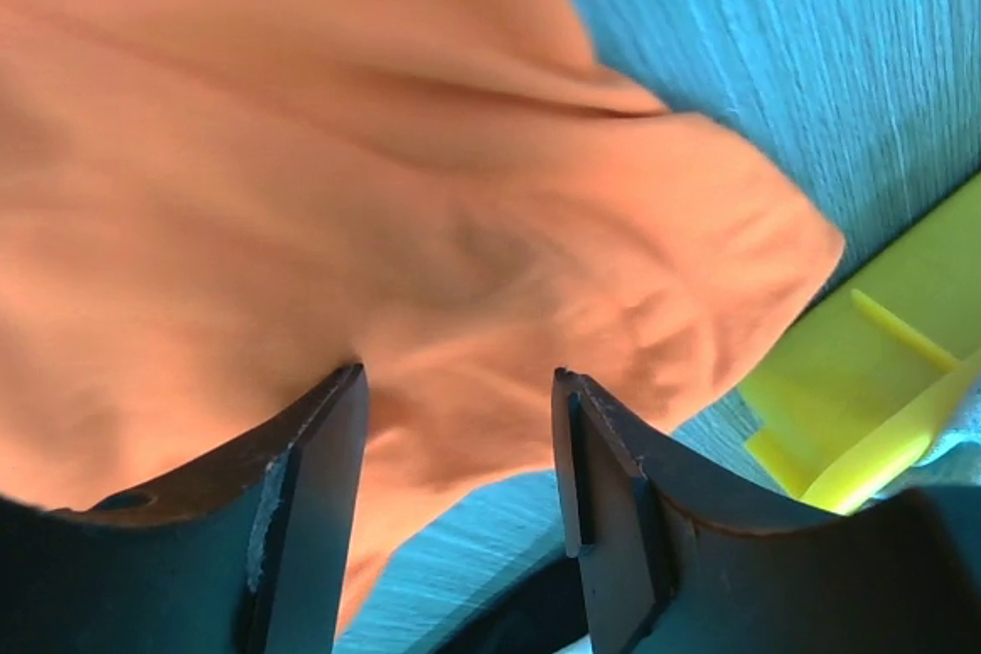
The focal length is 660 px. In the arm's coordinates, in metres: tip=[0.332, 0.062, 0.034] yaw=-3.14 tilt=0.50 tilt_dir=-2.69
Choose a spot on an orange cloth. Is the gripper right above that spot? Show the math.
Orange cloth: at (255, 145)
Spot straight below the gripper: (449, 369)
Offset right in the image ≈ -0.032 m
Offset up in the image ≈ 0.060 m
Image right, in the arm's axes = (cos(yaw), sin(yaw)) = (cos(-3.14), sin(-3.14)) = (-1.000, -0.002)
Image up, in the arm's axes = (-sin(yaw), cos(yaw)) = (0.002, -1.000)
Move = offset right * image right + offset up * image up = -0.032 * (-1.000, -0.002) + 0.060 * (0.002, -1.000) = (0.032, -0.060) m
Goal = tip + move = (0.332, 0.062) + (0.032, -0.060) = (0.364, 0.002) m
Length of the move = sqrt(0.032^2 + (-0.060)^2) = 0.068 m
Lined up (within 0.02 m)? 0.068 >= 0.02, so no
